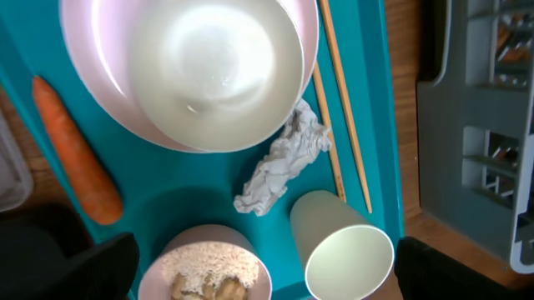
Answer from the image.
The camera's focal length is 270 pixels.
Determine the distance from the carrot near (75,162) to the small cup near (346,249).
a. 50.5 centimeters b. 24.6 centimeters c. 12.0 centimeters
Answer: b
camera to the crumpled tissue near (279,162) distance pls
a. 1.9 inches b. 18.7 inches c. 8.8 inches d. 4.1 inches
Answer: c
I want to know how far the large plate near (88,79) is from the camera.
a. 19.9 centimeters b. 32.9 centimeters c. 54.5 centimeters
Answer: a
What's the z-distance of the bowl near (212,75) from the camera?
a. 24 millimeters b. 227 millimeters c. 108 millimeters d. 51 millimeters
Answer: b
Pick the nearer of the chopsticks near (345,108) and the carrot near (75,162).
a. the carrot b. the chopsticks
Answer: a
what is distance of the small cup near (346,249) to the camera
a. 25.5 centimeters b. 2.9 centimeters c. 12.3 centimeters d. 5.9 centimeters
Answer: a
